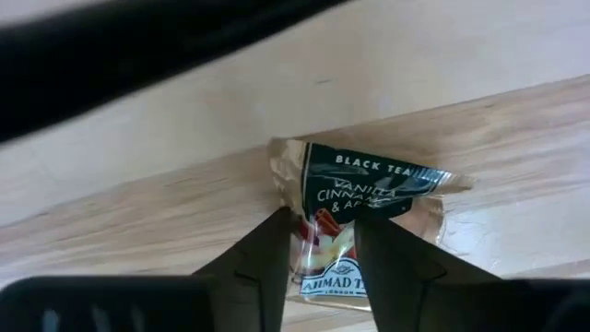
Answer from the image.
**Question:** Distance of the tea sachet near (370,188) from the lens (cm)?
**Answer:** About 9 centimetres.

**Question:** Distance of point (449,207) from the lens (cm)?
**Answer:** About 9 centimetres.

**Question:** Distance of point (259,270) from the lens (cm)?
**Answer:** About 6 centimetres.

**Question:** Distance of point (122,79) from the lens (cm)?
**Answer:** About 7 centimetres.

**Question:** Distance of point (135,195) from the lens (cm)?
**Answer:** About 9 centimetres.

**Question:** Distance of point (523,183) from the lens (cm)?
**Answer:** About 9 centimetres.

